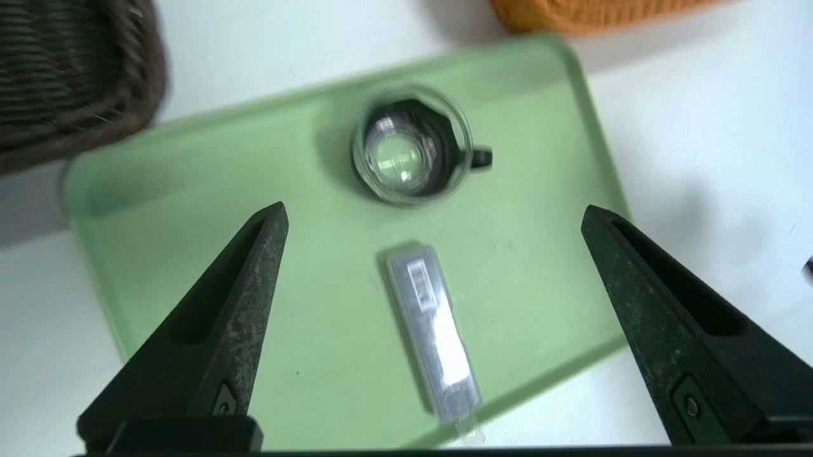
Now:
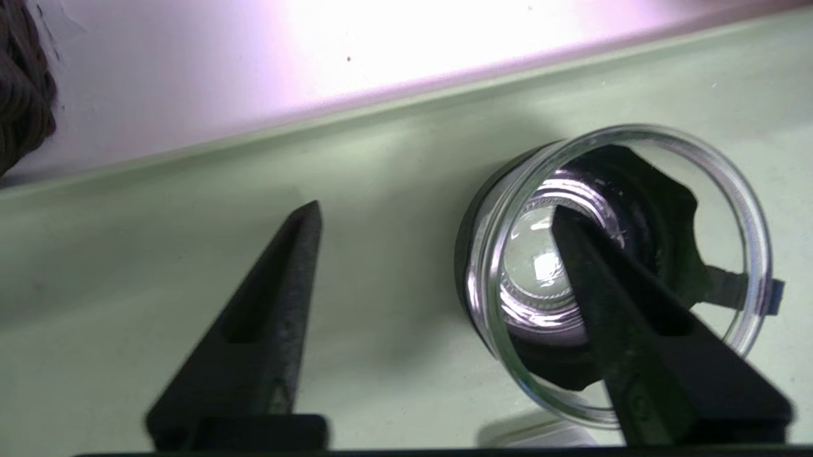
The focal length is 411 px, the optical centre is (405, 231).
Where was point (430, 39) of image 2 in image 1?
[330, 61]
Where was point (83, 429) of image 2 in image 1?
[163, 263]
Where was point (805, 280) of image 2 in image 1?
[531, 168]
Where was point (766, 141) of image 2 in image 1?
[499, 102]
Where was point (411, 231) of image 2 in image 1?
[330, 152]
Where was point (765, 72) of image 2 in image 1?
[492, 71]
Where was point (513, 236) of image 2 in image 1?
[379, 150]
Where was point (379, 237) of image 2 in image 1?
[314, 155]
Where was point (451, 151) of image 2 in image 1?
[346, 112]
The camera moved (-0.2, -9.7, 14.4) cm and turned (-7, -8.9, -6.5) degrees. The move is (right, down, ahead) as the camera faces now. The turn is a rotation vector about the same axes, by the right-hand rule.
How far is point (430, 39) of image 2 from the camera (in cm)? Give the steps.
Match in image 1: (330, 61)
Lens distortion: small
Without the rotation = (330, 61) rotated by (7, 8.9, 6.5) degrees = (416, -3)
Shift in y = -3 - 39 = -42 px
Pixels from centre = -3 - 231 = -234 px
Depth = (focal length * move down - pixels from centre * move ahead) / shift = (411 * (-9.7) - (-234) * 14.4) / (-42) = (-3986.7 - (-3369.6)) / (-42) = -617.1 / (-42) = 14.7 cm
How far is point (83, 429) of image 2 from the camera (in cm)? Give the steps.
Match in image 1: (163, 263)
Lens distortion: small
Without the rotation = (163, 263) rotated by (7, 8.9, 6.5) degrees = (243, 190)
Shift in y = 190 - 429 = -239 px
Pixels from centre = 190 - 231 = -41 px
Depth = (focal length * move down - pixels from centre * move ahead) / shift = (411 * (-9.7) - (-41) * 14.4) / (-239) = (-3986.7 - (-590.4)) / (-239) = -3396.3 / (-239) = 14.2 cm
